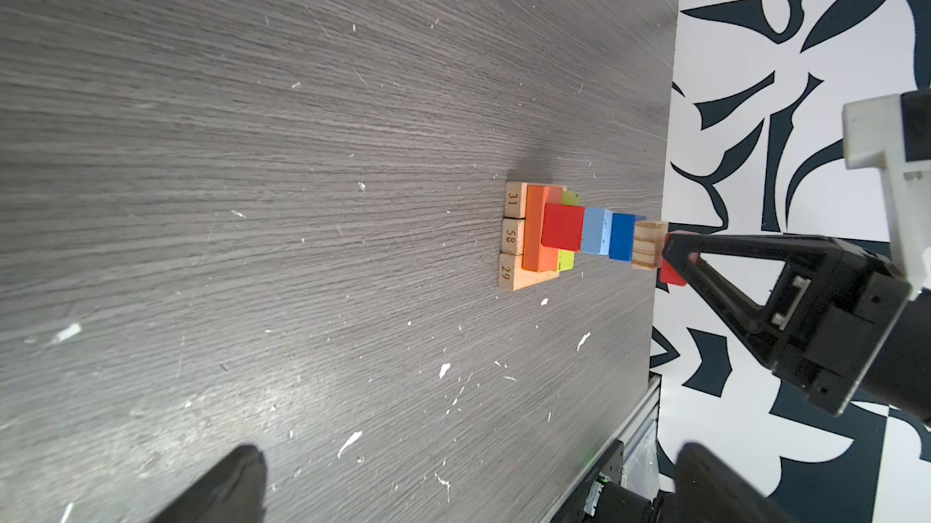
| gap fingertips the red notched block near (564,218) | 22.3 centimetres |
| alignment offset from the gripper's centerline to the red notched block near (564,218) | right: 7.5 centimetres, down: 4.0 centimetres |
